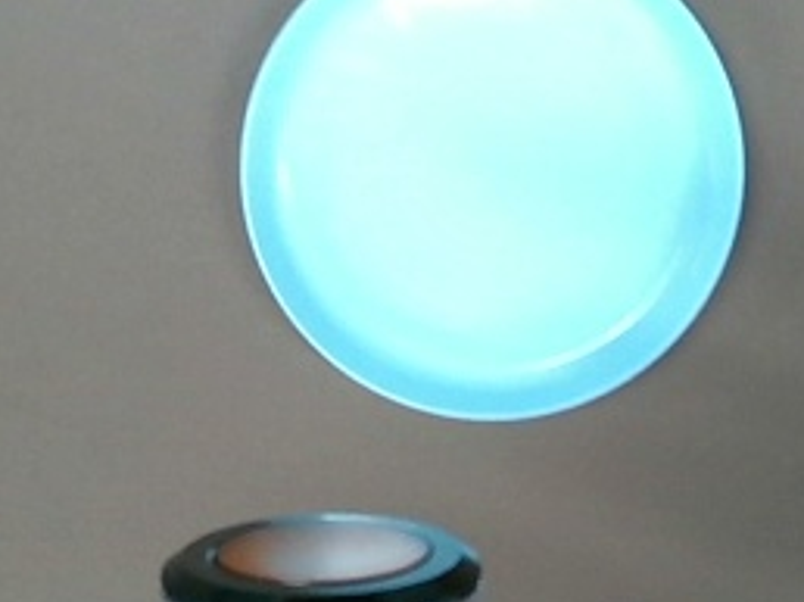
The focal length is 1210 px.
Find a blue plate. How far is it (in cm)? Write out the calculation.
Pixel: (497, 126)
Opposite edges: (241, 168), (743, 168)
Size in the image = 743 − 241 = 502 px
Physical size ≈ 18.7 cm
Distance from the camera = focal length × physical size / size in the image = 1210 × 18.7 / 502 = 45.1 cm
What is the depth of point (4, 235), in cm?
49.6
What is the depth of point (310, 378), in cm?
49.7
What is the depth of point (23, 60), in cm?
47.6
